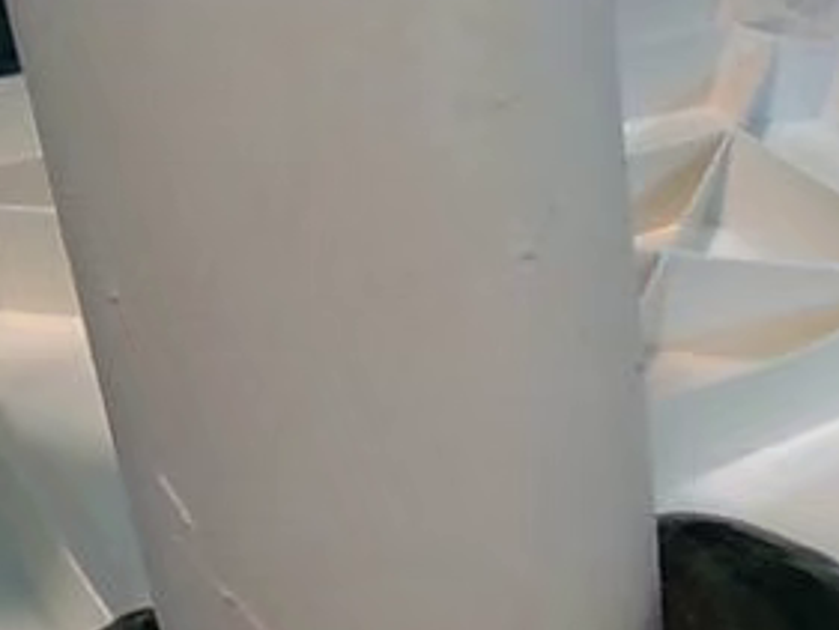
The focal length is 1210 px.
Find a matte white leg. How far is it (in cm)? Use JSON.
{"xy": [314, 4], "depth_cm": 6.1}
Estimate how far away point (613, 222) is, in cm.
7.1
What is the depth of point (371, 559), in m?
0.07
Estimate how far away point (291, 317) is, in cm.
6.6
